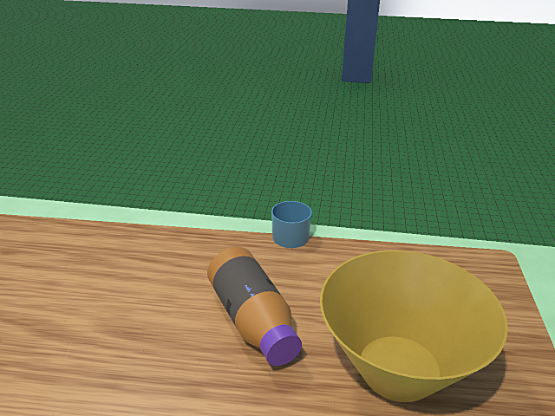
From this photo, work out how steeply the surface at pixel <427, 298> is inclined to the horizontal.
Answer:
62 deg
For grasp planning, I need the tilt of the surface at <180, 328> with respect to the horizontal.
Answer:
0 deg
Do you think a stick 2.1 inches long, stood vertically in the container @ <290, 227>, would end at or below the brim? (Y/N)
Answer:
N
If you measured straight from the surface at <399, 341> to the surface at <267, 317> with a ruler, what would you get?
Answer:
4.5 inches
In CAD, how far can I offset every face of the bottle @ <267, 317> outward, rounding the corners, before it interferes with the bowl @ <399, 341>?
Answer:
1.2 inches
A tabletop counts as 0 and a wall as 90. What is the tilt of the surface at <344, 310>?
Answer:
62 deg
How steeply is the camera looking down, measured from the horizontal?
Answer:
33 deg
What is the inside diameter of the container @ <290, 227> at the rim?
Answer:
1.6 inches
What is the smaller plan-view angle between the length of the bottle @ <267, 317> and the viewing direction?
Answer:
26 deg
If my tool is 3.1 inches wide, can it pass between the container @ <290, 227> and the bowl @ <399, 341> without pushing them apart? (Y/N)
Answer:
Y
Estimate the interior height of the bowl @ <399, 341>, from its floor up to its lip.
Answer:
2.5 inches
